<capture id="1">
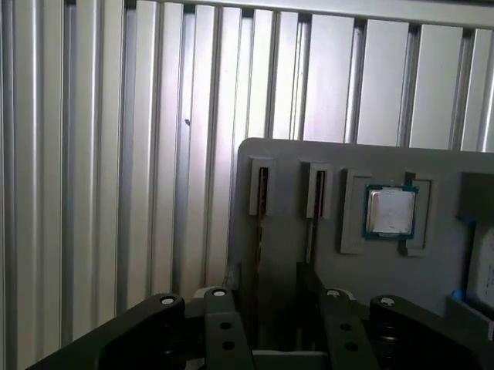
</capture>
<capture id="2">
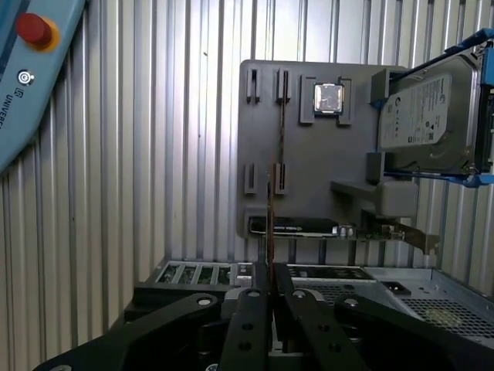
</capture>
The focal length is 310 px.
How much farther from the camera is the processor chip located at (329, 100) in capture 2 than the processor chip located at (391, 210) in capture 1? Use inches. 5.9 inches.
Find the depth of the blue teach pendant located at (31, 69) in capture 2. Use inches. 12.9 inches.
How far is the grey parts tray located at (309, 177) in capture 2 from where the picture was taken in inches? 14.7 inches.
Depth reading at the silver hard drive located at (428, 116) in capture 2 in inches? 10.9 inches.
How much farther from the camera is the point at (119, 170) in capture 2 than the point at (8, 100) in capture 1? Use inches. 6.5 inches.
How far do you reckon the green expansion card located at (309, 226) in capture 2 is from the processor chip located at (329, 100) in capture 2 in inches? 6.0 inches.
